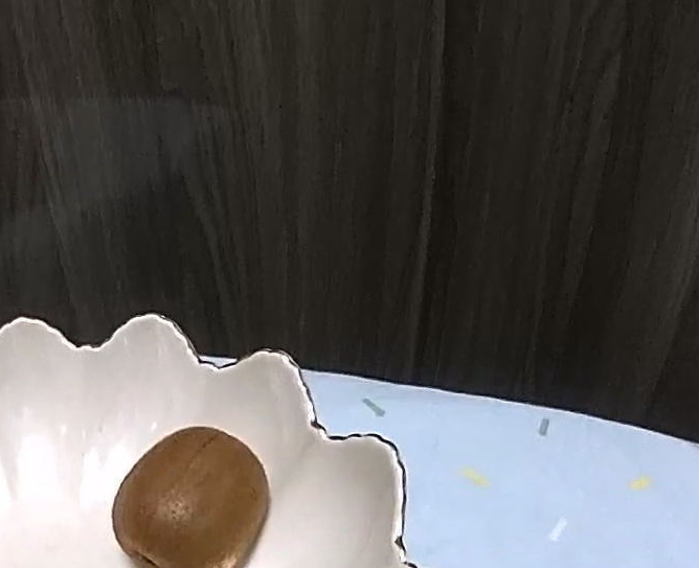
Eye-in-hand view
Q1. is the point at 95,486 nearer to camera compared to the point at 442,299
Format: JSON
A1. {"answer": true}

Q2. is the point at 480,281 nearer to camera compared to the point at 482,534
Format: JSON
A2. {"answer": false}

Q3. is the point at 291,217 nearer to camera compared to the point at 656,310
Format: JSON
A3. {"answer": false}

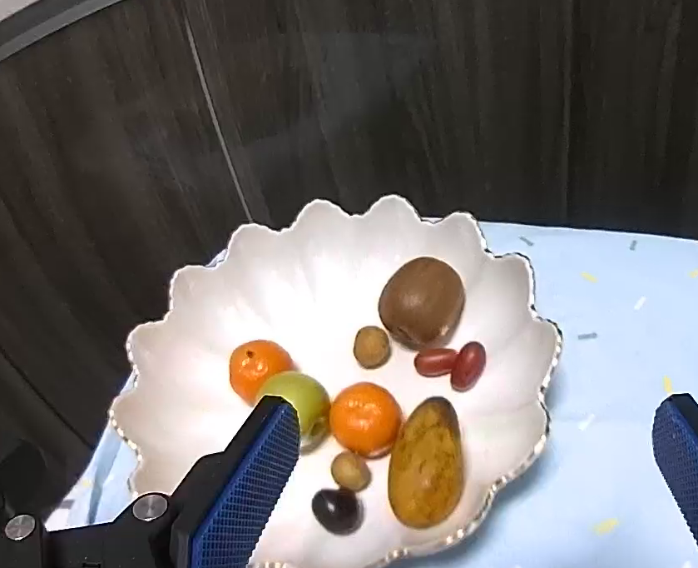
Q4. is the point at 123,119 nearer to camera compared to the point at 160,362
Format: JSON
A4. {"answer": false}

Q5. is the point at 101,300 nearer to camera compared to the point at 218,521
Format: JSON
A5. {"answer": false}

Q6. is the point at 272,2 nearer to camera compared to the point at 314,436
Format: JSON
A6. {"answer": false}

